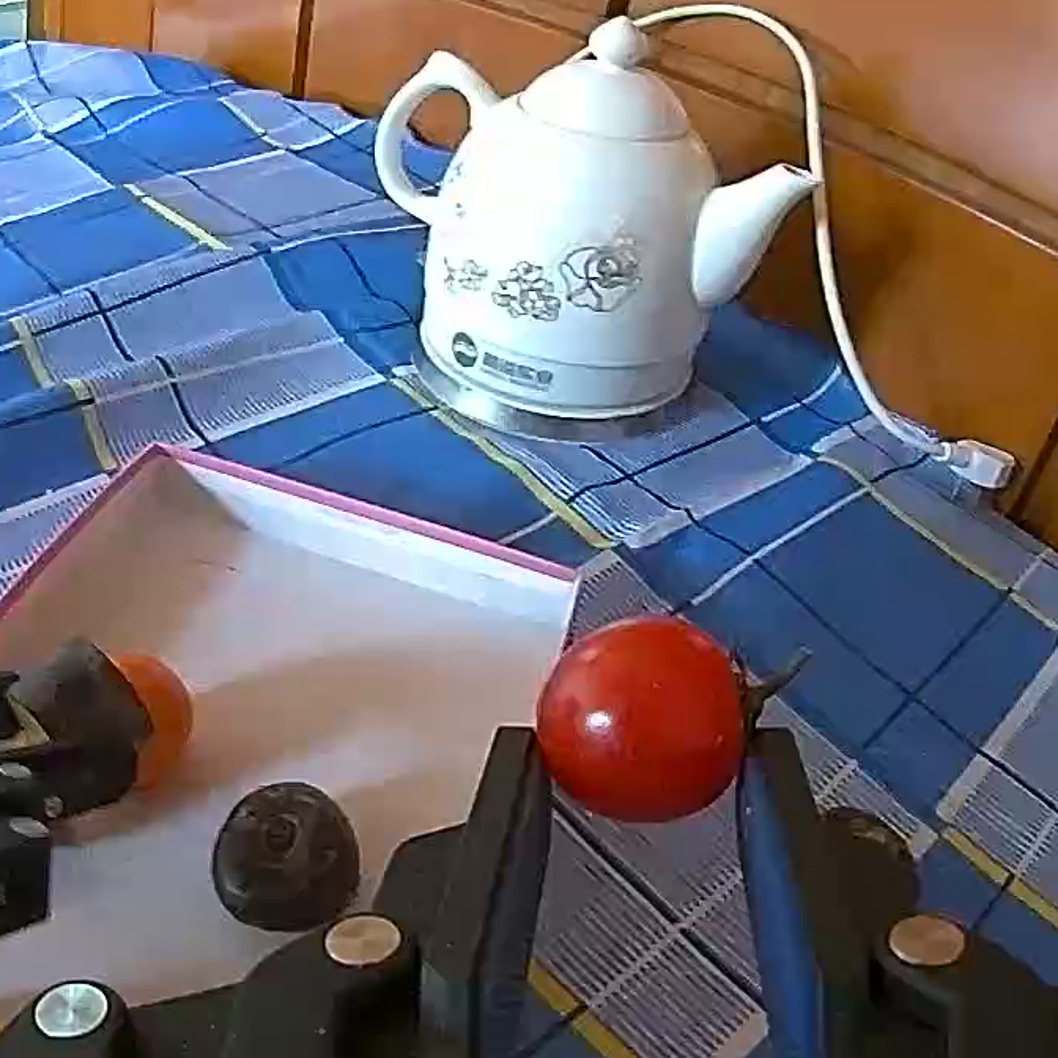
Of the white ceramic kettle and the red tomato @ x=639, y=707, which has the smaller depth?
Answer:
The red tomato.
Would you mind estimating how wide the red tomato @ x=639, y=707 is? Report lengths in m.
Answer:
0.025 m.
